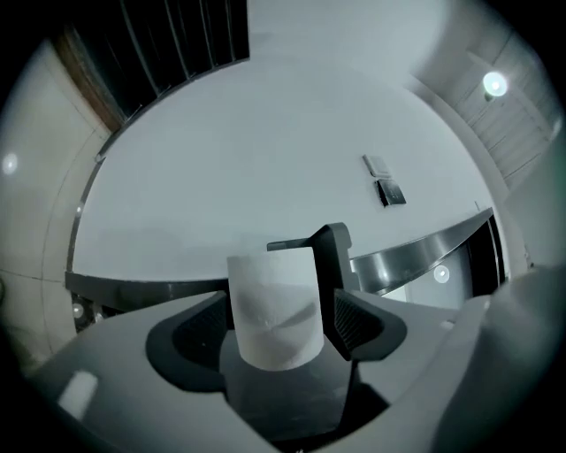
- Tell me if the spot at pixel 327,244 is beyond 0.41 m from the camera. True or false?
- false
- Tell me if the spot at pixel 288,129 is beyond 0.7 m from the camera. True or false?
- false
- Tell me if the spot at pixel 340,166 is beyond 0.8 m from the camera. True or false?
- false
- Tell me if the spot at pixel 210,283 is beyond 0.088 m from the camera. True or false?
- true
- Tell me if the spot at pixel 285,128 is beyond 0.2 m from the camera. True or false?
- true
